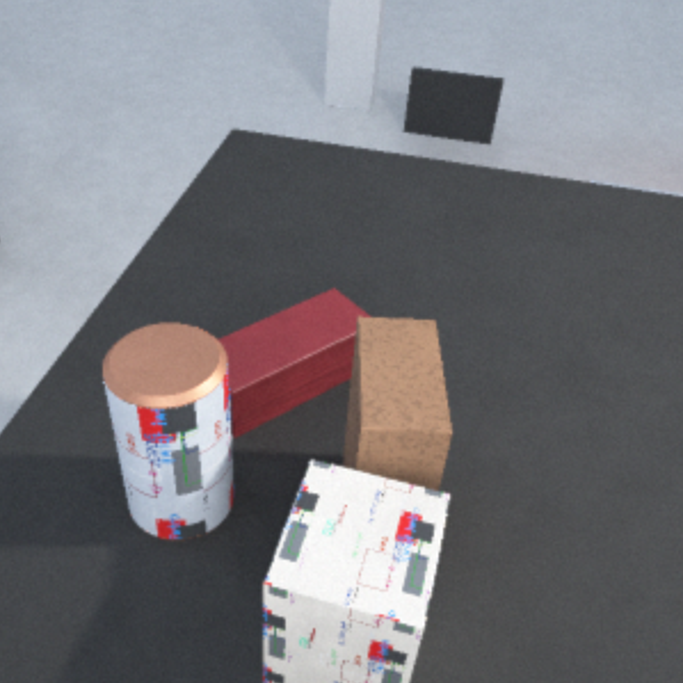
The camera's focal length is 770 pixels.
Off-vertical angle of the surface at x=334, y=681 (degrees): 0
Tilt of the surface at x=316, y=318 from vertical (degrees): 90
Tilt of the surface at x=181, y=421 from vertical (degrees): 0
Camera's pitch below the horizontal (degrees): 40
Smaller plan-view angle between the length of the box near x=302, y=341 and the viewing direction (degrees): 48
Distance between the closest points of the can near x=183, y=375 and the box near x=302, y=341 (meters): 0.03
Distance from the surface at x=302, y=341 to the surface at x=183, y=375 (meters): 0.16
